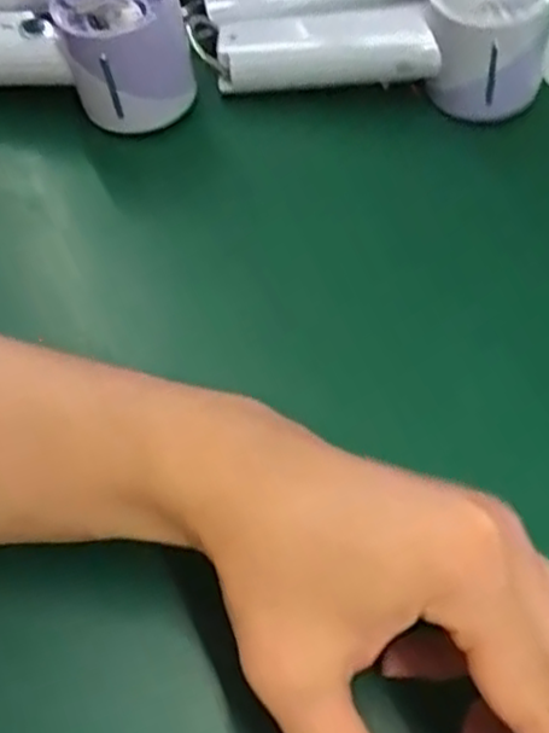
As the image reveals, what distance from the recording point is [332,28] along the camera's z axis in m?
0.46

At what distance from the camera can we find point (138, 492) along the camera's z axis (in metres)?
0.28

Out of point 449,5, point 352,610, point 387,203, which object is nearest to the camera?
point 352,610

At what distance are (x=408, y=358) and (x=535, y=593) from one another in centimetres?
41.0

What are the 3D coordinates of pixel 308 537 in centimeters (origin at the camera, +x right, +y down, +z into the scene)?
(1.0, 5.1, 24.9)

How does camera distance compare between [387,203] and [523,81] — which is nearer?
[523,81]

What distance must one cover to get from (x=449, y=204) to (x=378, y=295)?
86mm

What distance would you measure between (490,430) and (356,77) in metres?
0.33

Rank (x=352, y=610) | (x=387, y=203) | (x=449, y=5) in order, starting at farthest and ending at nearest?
(x=387, y=203) > (x=449, y=5) > (x=352, y=610)

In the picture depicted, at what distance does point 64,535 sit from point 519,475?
1.615 feet

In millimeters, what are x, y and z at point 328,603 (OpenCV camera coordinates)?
(15, 68, 239)

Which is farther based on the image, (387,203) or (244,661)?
(387,203)

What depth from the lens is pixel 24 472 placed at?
0.28 metres

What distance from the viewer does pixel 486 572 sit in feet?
0.76

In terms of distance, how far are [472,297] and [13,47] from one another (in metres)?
0.34

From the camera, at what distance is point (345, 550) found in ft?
0.79

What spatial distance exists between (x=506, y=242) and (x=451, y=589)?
1.296ft

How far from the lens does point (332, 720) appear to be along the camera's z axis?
238 mm

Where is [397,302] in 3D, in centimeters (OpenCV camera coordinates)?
(8.8, -4.5, 60.8)

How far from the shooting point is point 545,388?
26.16 inches

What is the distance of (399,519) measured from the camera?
0.24m

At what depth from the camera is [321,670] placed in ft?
0.79
